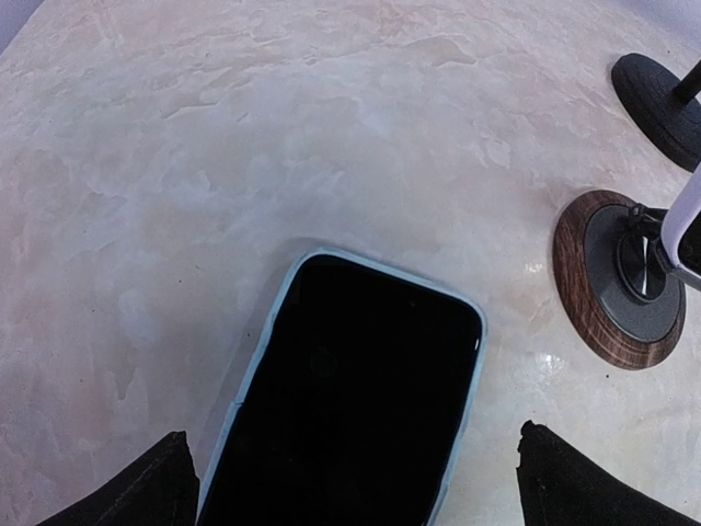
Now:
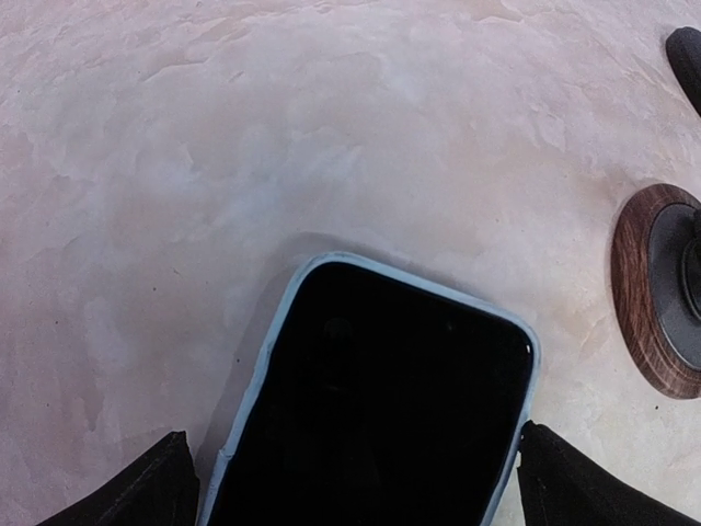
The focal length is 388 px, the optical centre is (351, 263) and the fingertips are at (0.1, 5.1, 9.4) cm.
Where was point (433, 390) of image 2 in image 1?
[401, 351]
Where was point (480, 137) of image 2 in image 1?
[437, 161]
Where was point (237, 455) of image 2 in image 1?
[245, 402]
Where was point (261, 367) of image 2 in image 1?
[266, 333]
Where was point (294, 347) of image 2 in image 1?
[292, 317]
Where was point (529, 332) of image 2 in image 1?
[477, 308]
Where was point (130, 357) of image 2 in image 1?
[158, 335]
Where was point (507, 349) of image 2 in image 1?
[459, 321]
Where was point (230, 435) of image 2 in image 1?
[240, 388]
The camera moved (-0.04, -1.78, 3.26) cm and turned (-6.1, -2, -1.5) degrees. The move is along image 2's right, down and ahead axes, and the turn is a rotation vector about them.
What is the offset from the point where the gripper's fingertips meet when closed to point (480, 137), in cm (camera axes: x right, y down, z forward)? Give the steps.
Match in image 1: (437, 161)
Lens distortion: too large to triangulate
Estimated depth ~ 13.2 cm
Right of the camera ~ 4.7 cm
Down from the camera ~ -4.6 cm
Offset = (right, down, depth) - fingertips = (4.7, -4.6, 13.2) - (0.1, 5.1, 9.4) = (4.6, -9.7, 3.8) cm
Would closing now pinch that exact spot? no
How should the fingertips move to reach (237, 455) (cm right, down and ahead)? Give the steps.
Match in image 1: (245, 402)
Lens distortion: too large to triangulate
Estimated depth ~ 8.8 cm
Right of the camera ~ -3.0 cm
Down from the camera ~ 4.9 cm
Offset = (right, down, depth) - fingertips = (-3.0, 4.9, 8.8) - (0.1, 5.1, 9.4) = (-3.1, -0.2, -0.6) cm
Would closing now pinch that exact spot? maybe
